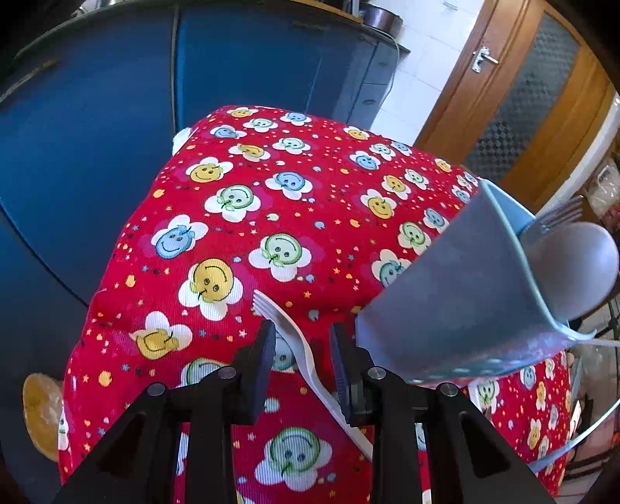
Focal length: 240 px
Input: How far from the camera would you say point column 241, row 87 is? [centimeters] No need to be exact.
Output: Along the camera's viewing axis, point column 241, row 87 is 42 cm out.
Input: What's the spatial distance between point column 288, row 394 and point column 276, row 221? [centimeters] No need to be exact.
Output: Measured in 3D, the distance from point column 288, row 394 to point column 276, row 221 is 12 cm.
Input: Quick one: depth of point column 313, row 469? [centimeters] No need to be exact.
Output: Relative to the camera, point column 313, row 469 sits at a depth of 9 cm.
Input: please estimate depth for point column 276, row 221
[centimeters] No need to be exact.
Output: The estimated depth of point column 276, row 221 from the camera is 17 cm.
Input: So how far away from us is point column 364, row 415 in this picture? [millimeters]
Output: Point column 364, row 415 appears at a camera distance of 62 mm.
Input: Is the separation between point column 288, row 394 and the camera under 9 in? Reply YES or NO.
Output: YES
